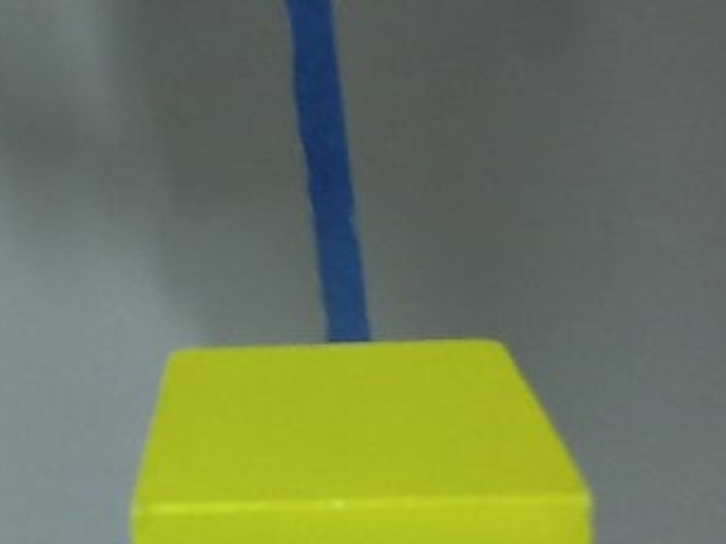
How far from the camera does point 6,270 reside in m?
0.242

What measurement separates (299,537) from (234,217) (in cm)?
12.5

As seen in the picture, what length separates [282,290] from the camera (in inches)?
9.80

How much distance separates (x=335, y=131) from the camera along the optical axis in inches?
9.45

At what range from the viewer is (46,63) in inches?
9.06

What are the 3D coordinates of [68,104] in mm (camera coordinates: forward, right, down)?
(233, -63, -36)

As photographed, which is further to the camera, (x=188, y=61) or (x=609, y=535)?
(x=609, y=535)

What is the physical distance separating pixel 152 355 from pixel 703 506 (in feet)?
0.439

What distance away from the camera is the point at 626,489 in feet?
0.886

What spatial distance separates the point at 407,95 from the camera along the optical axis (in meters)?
0.239

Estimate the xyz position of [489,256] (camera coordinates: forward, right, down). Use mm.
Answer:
(251, 28, -4)

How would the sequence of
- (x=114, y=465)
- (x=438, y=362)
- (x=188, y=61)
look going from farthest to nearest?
(x=114, y=465)
(x=188, y=61)
(x=438, y=362)

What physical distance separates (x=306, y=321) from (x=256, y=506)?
0.126 m

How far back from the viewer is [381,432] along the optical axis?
141mm

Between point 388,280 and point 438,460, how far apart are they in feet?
0.387

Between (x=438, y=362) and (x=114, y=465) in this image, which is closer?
(x=438, y=362)

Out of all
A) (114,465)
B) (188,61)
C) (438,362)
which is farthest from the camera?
(114,465)

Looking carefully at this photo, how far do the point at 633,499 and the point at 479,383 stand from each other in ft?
0.437

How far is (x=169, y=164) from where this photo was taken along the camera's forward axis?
0.783ft

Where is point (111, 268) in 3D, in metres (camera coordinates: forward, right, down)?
(0.244, -0.056, -0.001)

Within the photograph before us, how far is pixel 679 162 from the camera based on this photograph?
249mm

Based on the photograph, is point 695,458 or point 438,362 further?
point 695,458
